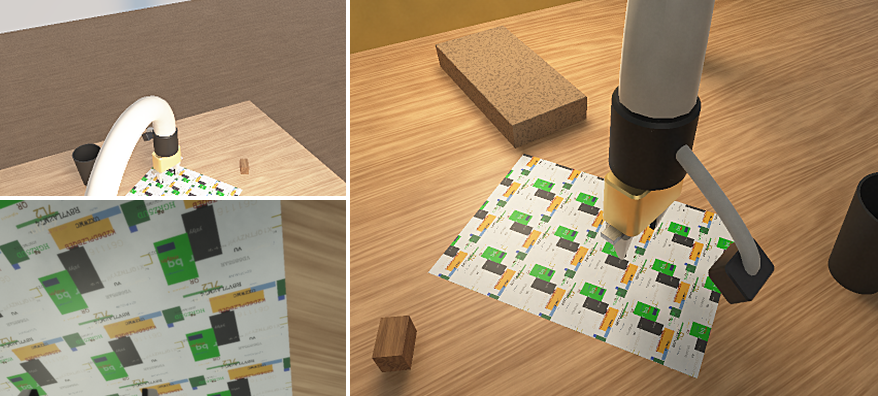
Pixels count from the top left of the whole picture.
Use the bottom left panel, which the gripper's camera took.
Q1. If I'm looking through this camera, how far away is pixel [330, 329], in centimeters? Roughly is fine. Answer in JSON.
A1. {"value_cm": 16}

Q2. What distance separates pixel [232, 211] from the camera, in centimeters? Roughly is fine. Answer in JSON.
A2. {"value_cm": 12}

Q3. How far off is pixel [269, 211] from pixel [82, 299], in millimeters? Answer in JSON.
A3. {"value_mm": 98}

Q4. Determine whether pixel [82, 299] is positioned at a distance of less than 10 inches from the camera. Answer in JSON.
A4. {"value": true}

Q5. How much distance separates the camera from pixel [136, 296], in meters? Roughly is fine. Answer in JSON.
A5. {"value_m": 0.14}

